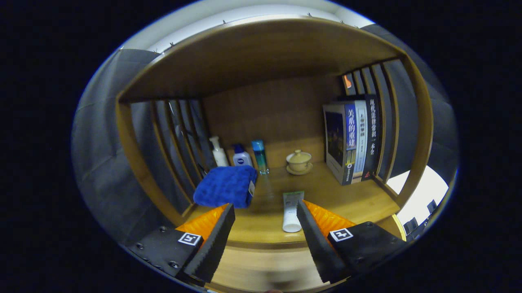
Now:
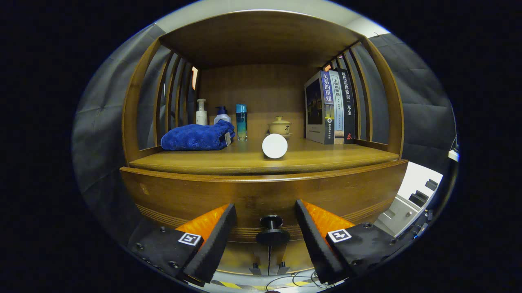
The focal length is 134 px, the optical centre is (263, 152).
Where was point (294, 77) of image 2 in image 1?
[309, 92]
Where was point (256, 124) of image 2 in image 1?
[275, 154]
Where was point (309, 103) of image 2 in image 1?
[329, 132]
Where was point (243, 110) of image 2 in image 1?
[260, 147]
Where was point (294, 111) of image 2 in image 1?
[313, 136]
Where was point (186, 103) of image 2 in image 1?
[198, 145]
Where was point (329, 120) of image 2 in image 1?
[349, 166]
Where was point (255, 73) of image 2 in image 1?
[262, 93]
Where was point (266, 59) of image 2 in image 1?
[272, 75]
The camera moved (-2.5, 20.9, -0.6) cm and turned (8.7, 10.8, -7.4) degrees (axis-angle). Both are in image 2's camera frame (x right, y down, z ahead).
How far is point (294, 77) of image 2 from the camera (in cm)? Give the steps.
Same point in image 1: (309, 92)
Lens distortion: too large to triangulate
Depth by eye: about 47.4 cm
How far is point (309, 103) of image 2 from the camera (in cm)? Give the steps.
Same point in image 1: (329, 132)
Lens distortion: too large to triangulate
Depth by eye: about 42.3 cm
